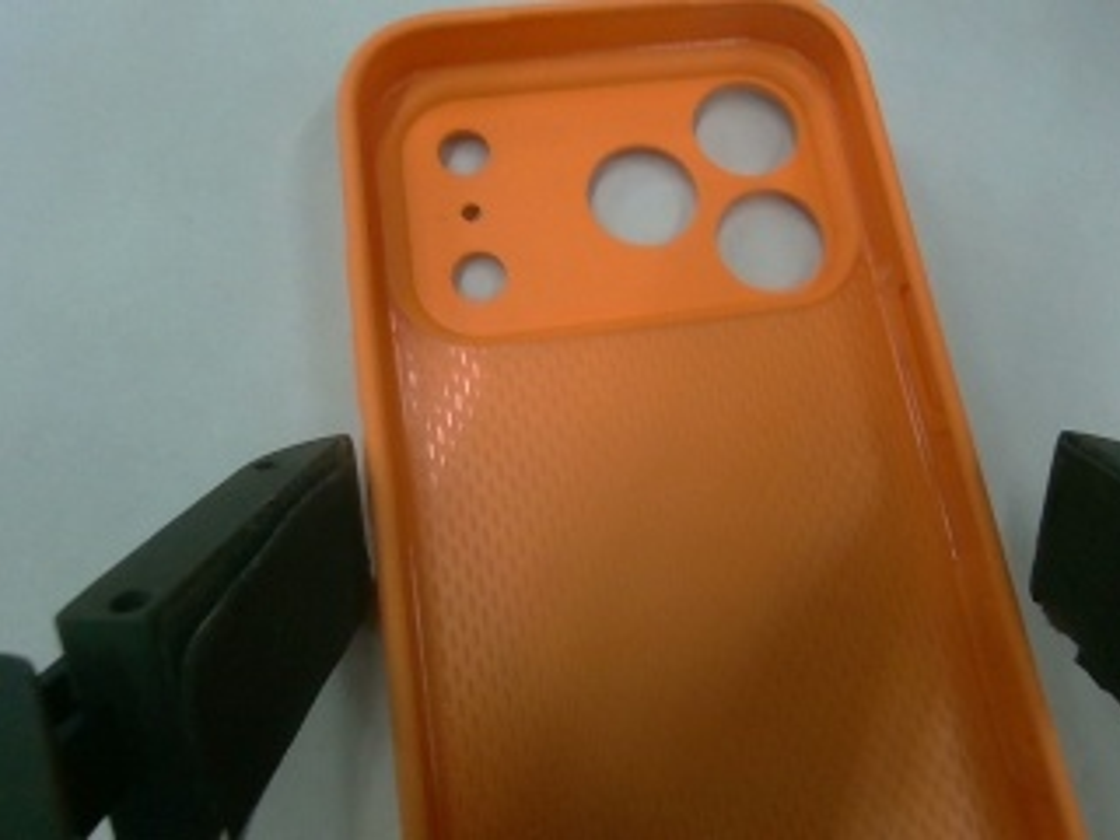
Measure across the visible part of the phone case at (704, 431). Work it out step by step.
Real span ≈ 7.7 cm
Edges: (370, 465), (962, 405)
Span in the image = √((962 − 370)² + (465 − 405)²) = 595 px
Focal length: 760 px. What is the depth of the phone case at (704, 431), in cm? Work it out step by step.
Distance = focal length × real span ÷ span in the image = 760 × 7.7 ÷ 595 = 9.8 cm
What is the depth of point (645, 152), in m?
0.118
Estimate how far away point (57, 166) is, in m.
0.109
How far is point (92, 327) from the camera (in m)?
0.103
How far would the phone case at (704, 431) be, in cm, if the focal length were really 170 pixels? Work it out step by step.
Distance = focal length × real span ÷ span in the image = 170 × 7.7 ÷ 595 = 2.2 cm
